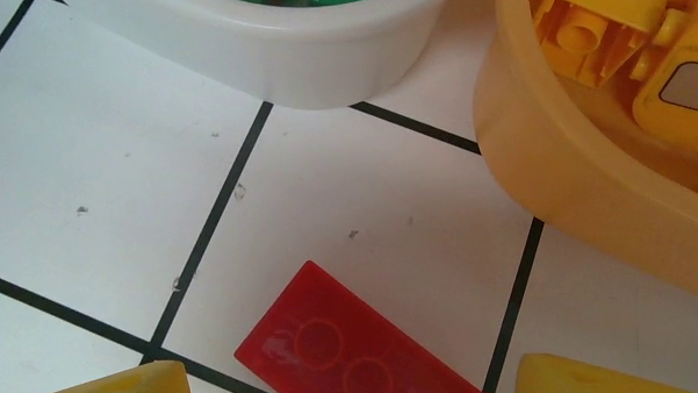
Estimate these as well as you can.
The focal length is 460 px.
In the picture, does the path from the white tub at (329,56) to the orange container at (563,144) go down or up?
down
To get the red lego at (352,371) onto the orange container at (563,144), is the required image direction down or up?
up
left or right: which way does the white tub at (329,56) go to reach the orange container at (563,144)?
right
